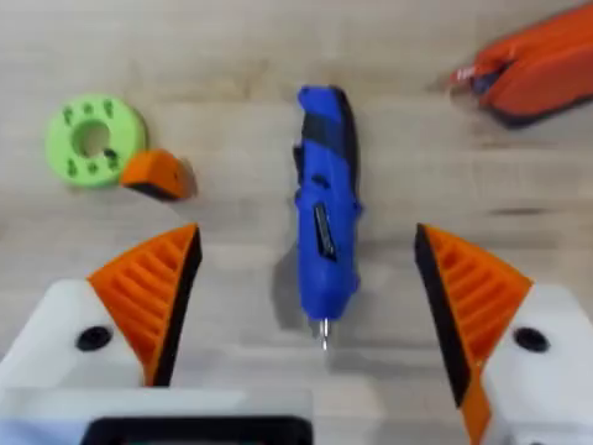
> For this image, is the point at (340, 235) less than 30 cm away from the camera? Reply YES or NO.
NO.
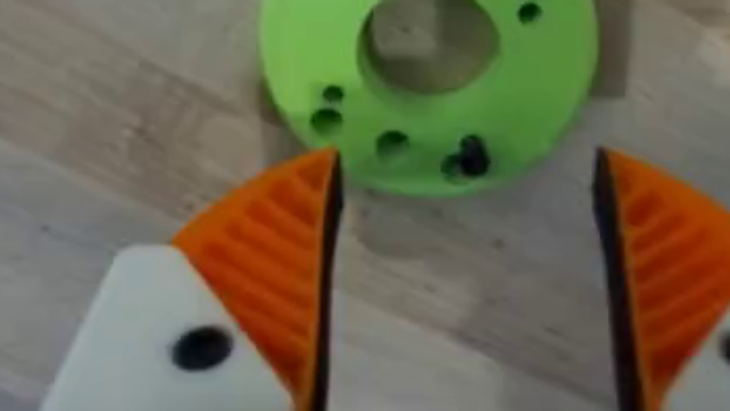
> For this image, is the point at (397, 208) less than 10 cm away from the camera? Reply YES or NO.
NO.
